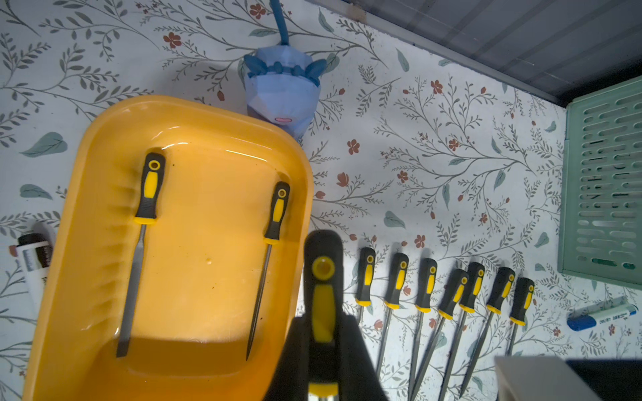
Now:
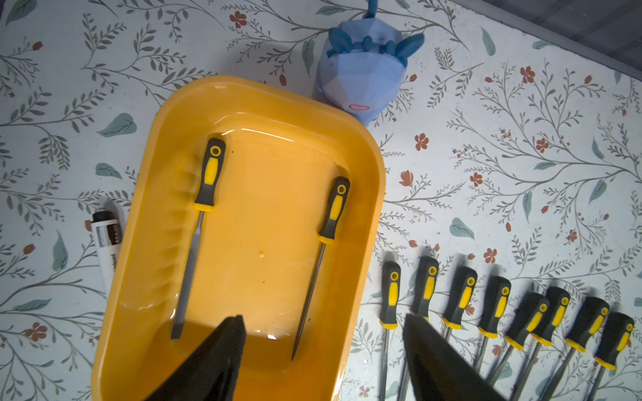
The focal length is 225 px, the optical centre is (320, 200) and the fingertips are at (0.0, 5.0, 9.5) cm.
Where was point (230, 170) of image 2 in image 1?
[172, 182]
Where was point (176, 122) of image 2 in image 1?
[107, 140]
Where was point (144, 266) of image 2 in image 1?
[79, 286]
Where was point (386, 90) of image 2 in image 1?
[303, 104]
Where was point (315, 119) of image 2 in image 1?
[248, 131]
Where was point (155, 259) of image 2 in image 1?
[92, 277]
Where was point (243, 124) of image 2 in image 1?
[181, 138]
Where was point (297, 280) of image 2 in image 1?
[247, 282]
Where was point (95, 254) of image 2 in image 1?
[22, 280]
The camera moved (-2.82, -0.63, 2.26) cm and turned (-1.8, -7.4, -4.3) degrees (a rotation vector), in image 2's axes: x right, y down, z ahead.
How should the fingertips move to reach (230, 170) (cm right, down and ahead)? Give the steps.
Match in image 1: (172, 182)
Lens distortion: small, but non-square pixels can throw off triangulation
Depth by eye ≈ 21.2 cm
Right of the camera ≈ -8.4 cm
Down from the camera ≈ -2.6 cm
From the fingertips = (right, down, depth) - fingertips = (-8.4, -2.6, 21.2) - (0.0, 5.0, 9.5) = (-8.4, -7.6, 11.7) cm
If I closed now, would that point be between the fingertips? no
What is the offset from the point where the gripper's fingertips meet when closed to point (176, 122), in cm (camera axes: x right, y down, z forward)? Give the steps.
Match in image 1: (107, 140)
Lens distortion: small
Without the rotation = (107, 140) rotated by (1.8, 7.4, 4.3) degrees = (159, 126)
Parallax in x = 159 - 176 = -17 px
Pixels from centre = 159 - 320 = -161 px
Depth = (focal length · move right - pixels from centre · move ahead) / parallax = (225 · (-2.82) - (-161) · 2.26) / (-17) = (-634.5 - (-363.86)) / (-17) = -270.64 / (-17) = 15.9 cm
Right of the camera ≈ -10.2 cm
Down from the camera ≈ -5.2 cm
From the fingertips = (right, down, depth) - fingertips = (-10.2, -5.2, 15.9) - (0.0, 5.0, 9.5) = (-10.2, -10.2, 6.4) cm
If I closed now, would that point be between the fingertips? no
